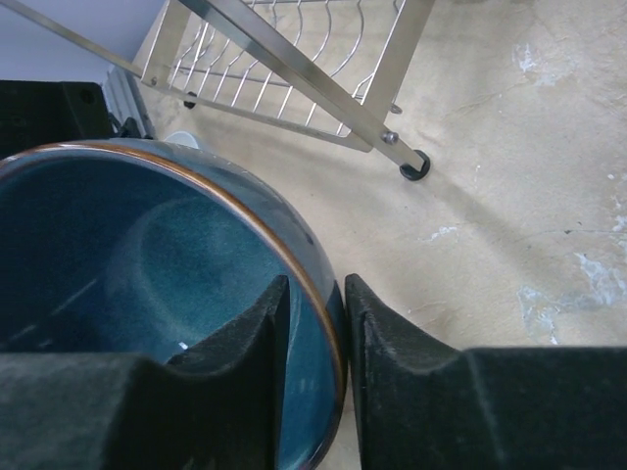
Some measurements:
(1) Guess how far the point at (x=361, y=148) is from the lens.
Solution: 27.6 centimetres
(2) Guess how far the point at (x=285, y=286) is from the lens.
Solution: 13.3 centimetres
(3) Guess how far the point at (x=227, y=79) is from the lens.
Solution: 49.7 centimetres
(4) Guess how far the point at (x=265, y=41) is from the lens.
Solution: 16.3 centimetres
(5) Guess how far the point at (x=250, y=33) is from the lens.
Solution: 15.8 centimetres
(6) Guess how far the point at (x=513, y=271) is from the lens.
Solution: 24.5 centimetres
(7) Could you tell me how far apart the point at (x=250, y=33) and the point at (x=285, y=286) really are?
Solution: 10.6 centimetres
